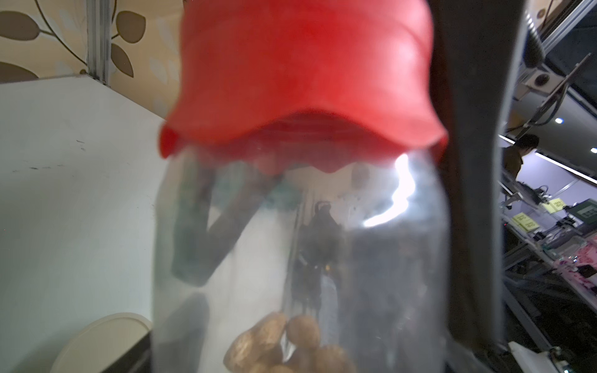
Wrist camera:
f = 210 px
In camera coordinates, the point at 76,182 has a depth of 37.1 centimetres.
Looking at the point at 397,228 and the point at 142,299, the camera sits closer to the point at 397,228.
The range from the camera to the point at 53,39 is 50.9 centimetres.
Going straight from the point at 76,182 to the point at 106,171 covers 5.0 centimetres.
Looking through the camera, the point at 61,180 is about 36.2 centimetres away.
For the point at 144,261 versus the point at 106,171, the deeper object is the point at 106,171.
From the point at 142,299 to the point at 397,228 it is 38.0 centimetres.
